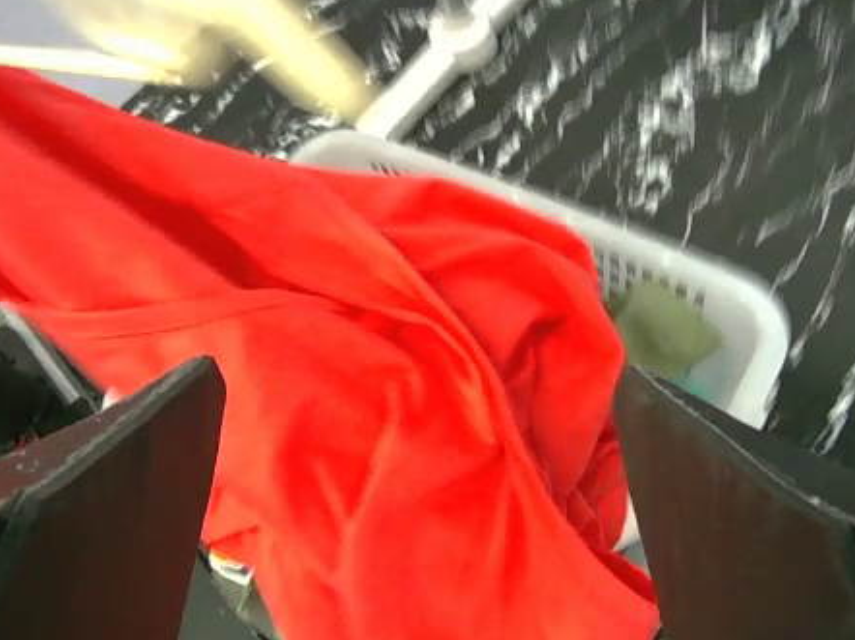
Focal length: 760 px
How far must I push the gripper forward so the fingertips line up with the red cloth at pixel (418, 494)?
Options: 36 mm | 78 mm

36 mm

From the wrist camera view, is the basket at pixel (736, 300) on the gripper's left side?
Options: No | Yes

No

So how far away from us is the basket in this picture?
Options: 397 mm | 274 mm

397 mm

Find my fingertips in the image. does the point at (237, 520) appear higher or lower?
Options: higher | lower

lower

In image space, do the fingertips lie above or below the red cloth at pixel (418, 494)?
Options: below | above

above

